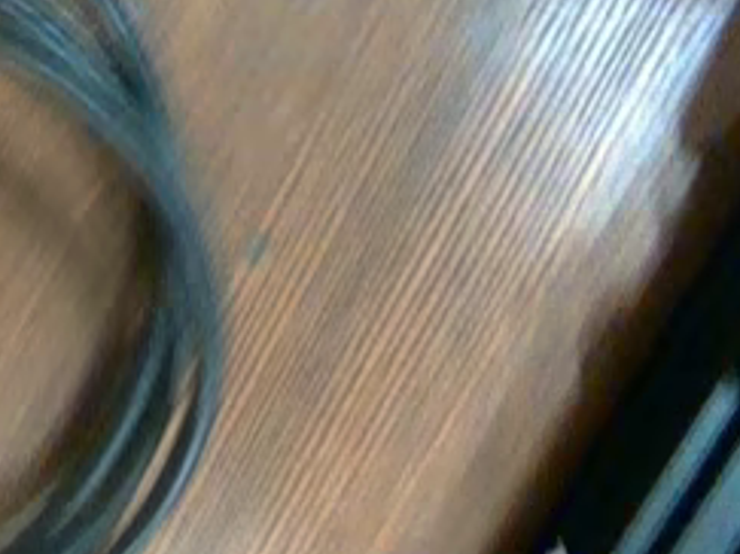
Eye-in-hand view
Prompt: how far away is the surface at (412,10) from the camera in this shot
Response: 0.182 m

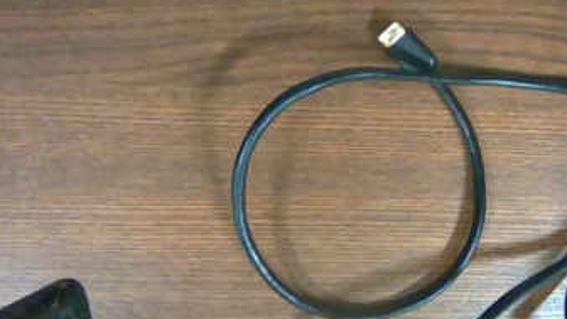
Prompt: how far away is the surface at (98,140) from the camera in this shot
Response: 0.268 m

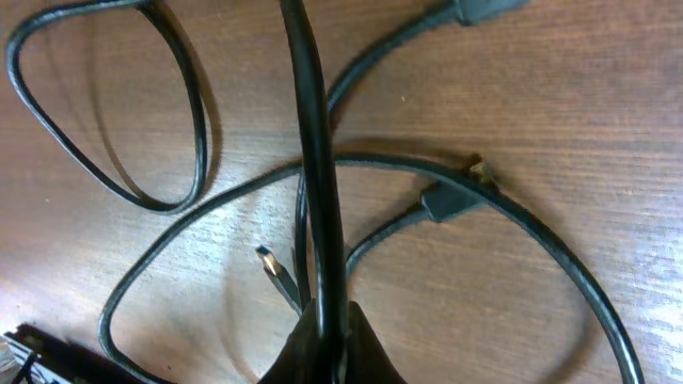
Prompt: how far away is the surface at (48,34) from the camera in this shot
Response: 0.217 m

